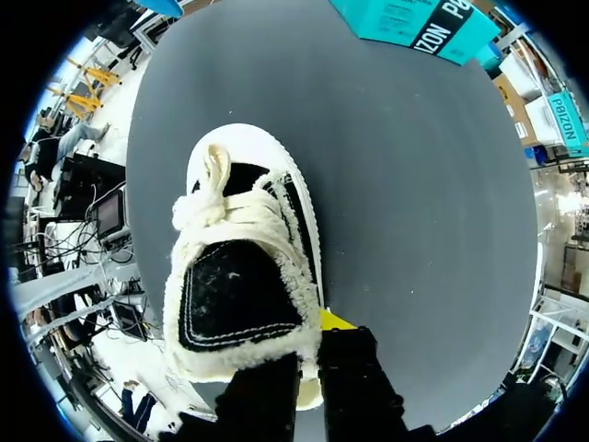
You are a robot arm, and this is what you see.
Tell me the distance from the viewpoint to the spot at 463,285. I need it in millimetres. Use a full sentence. From where the picture was taken, the spot at 463,285 is about 180 millimetres away.
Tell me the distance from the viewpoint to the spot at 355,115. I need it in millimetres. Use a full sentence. From where the picture was taken, the spot at 355,115 is about 167 millimetres away.
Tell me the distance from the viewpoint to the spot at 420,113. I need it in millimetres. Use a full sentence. From where the picture was taken, the spot at 420,113 is about 168 millimetres away.
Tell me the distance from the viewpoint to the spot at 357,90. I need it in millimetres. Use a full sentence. From where the picture was taken, the spot at 357,90 is about 166 millimetres away.
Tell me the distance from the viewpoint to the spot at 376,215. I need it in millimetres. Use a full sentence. From where the picture was taken, the spot at 376,215 is about 173 millimetres away.
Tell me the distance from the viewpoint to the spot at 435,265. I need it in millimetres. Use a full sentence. From where the picture was taken, the spot at 435,265 is about 177 millimetres away.
